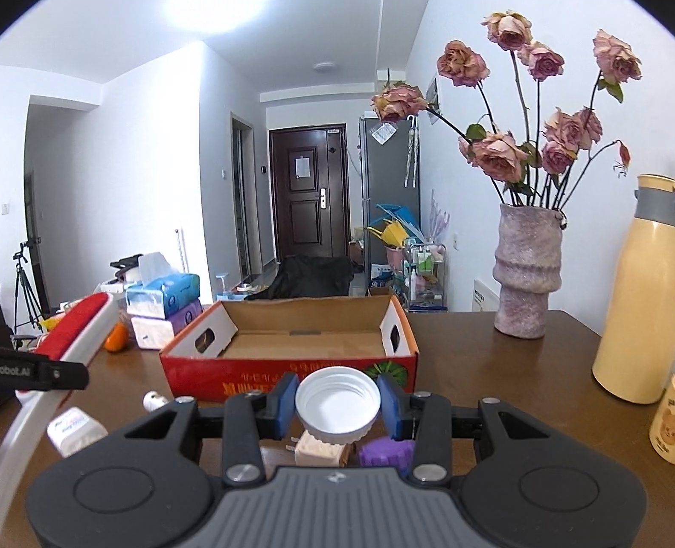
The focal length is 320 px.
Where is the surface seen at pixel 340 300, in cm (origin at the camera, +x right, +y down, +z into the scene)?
(0.6, 4.7, 56.2)

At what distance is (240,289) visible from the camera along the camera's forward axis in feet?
10.15

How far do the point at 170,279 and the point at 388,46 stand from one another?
3168 mm

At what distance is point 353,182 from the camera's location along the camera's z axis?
457.7 cm

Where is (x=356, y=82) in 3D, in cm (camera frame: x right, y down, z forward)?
(25.7, -273.9, 394.1)

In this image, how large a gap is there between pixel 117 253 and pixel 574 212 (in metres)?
3.61

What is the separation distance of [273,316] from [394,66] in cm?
358.4

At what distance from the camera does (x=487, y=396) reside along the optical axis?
35.7 cm

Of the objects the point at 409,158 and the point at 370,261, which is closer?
the point at 409,158

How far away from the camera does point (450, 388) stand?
0.39 m

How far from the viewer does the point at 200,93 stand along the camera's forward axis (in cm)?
242.3

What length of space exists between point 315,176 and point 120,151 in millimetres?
2810

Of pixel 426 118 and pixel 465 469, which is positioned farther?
pixel 426 118

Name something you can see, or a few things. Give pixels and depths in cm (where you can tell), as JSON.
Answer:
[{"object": "vase", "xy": [527, 274], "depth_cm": 47.2}, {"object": "white plastic lid", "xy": [337, 401], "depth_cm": 13.0}, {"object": "purple cap", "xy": [386, 451], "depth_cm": 24.5}, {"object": "small white bottle", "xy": [77, 429]}, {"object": "cream block", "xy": [319, 451], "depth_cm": 25.1}]

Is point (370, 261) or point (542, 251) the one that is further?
point (370, 261)

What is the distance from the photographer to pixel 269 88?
155.93 inches

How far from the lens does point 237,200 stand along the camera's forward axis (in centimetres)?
364.9

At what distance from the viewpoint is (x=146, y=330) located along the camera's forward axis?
20.18 inches
